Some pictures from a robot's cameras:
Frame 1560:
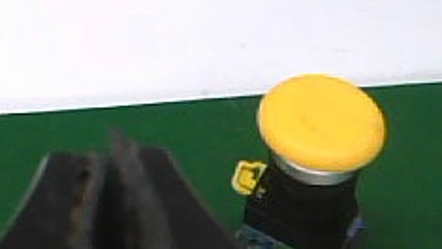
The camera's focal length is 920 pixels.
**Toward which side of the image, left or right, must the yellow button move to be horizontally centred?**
left

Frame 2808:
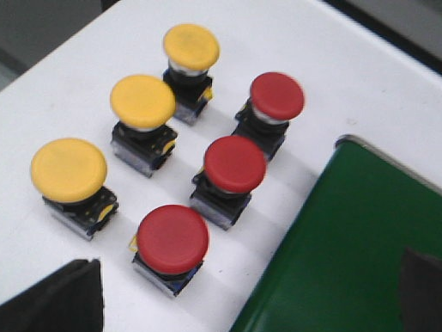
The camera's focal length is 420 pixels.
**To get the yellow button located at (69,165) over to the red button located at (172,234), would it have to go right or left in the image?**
right

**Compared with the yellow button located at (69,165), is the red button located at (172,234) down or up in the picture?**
down

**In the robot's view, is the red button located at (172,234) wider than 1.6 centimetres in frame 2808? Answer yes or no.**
Yes

